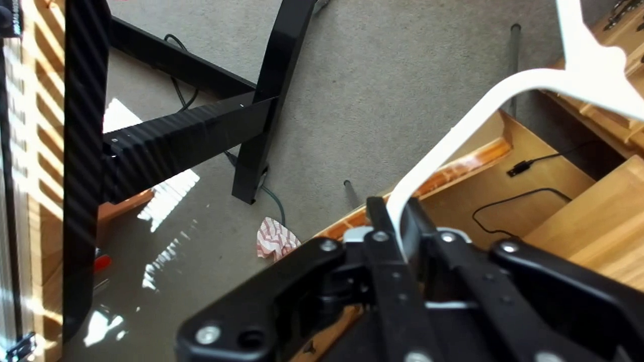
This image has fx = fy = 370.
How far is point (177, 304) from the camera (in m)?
1.61
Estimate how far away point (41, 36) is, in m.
0.34
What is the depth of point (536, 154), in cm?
54.7
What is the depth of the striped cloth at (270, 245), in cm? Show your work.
Real size ≈ 13.2 cm
Edges: (262, 257), (285, 228)
Size in pixels = sqrt((285 - 262)^2 + (257 - 228)^2) = 37 px
Distance = focal length * real size / size in pixels = 370 * 13.2 / 37 = 132.0 cm
